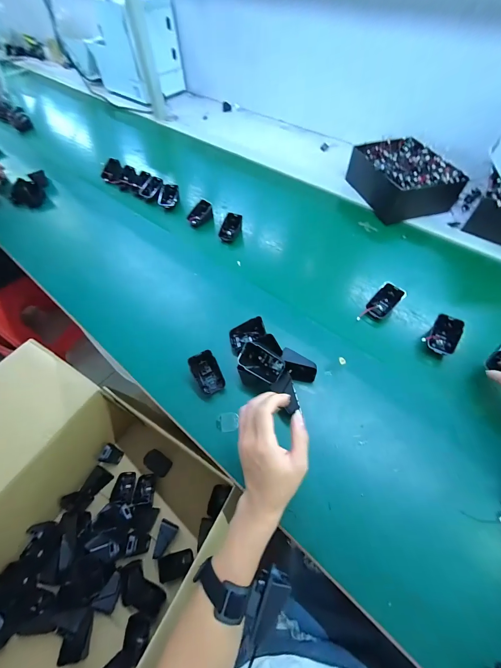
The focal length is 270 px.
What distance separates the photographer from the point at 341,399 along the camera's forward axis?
0.443 m

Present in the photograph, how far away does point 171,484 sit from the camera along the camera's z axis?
674mm

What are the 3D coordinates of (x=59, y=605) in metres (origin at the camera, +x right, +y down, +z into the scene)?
(-0.383, 0.545, 0.547)

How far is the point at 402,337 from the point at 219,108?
115.4cm

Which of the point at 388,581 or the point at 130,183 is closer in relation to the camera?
the point at 388,581

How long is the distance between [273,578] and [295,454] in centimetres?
14.6

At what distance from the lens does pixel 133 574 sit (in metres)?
0.568

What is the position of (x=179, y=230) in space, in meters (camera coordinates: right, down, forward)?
(-0.185, -0.269, 0.713)

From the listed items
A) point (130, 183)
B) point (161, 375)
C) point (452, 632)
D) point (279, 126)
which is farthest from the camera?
point (279, 126)

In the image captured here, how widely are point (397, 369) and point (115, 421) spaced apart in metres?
0.671

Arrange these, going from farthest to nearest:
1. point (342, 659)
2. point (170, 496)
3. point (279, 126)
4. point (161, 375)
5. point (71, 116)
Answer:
point (71, 116) > point (279, 126) > point (170, 496) > point (161, 375) > point (342, 659)

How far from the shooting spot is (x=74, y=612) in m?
0.519

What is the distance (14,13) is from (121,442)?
235.2cm

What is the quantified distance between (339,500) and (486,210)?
2.261ft

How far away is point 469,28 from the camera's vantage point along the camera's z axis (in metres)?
0.850

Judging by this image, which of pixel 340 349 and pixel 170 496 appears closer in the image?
pixel 340 349

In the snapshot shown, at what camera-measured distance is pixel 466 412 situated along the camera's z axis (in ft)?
1.445

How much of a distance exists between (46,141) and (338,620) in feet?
5.758

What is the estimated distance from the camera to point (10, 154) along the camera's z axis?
990 mm

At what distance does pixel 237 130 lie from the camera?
41.45 inches

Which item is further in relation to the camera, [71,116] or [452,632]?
[71,116]

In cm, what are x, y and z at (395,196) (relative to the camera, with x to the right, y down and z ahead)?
(34.5, -32.6, 64.9)

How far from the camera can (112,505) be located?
2.079 ft
